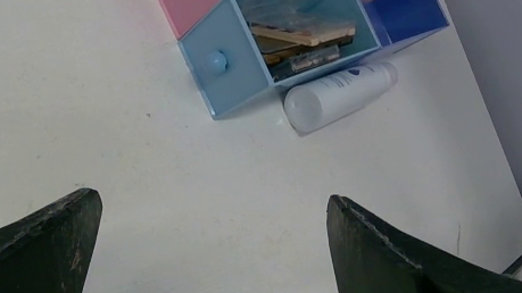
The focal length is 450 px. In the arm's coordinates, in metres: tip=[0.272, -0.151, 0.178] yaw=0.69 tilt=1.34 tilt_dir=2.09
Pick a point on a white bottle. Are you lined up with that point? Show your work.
White bottle: at (315, 103)
Spot straight below the gripper: (62, 265)
Offset right in the image ≈ 0.187 m
Offset up in the image ≈ 0.156 m
Image right, in the arm's axes = (cos(yaw), sin(yaw)) = (cos(0.69), sin(0.69)) = (0.771, 0.637)
Image up, in the arm's axes = (-sin(yaw), cos(yaw)) = (-0.637, 0.771)
Move = offset right × image right + offset up × image up = 0.187 × (0.771, 0.637) + 0.156 × (-0.637, 0.771) = (0.045, 0.239) m
Goal = tip + move = (0.272, -0.151) + (0.045, 0.239) = (0.317, 0.088) m
Length of the move = √(0.045² + 0.239²) = 0.243 m
Lined up (within 0.02 m)? 0.243 ≥ 0.02, so no
